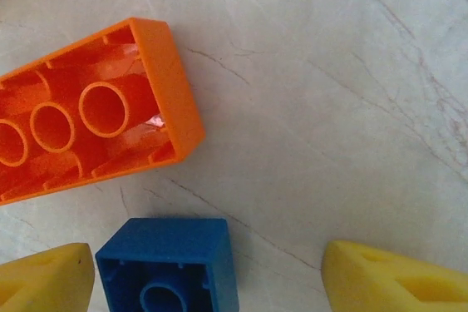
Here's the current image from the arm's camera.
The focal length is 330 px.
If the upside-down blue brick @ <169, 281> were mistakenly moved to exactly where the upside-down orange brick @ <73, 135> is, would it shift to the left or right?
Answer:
left
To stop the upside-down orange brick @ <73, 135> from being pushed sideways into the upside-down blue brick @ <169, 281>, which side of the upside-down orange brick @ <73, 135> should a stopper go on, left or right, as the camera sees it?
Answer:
right
